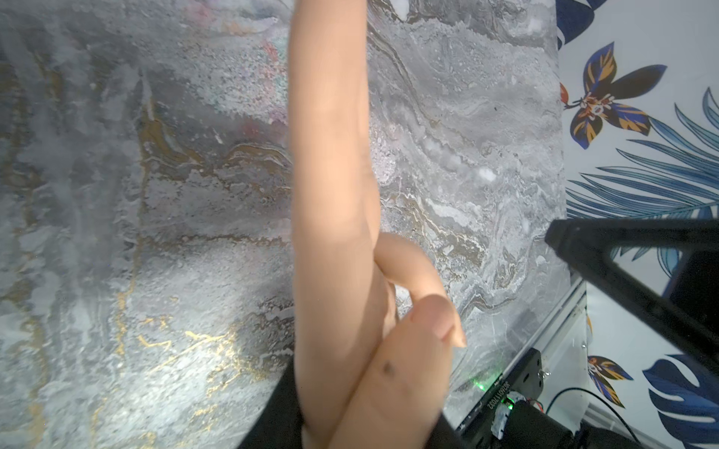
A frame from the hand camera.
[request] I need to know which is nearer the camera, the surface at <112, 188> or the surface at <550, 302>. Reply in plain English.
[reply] Between the surface at <112, 188> and the surface at <550, 302>, the one more in the foreground is the surface at <112, 188>.
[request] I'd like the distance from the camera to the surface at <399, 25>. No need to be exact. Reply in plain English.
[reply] The surface at <399, 25> is at a depth of 195 millimetres.
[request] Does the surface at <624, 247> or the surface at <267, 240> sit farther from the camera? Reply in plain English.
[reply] Depth comparison of the surface at <624, 247> and the surface at <267, 240>: the farther is the surface at <267, 240>.
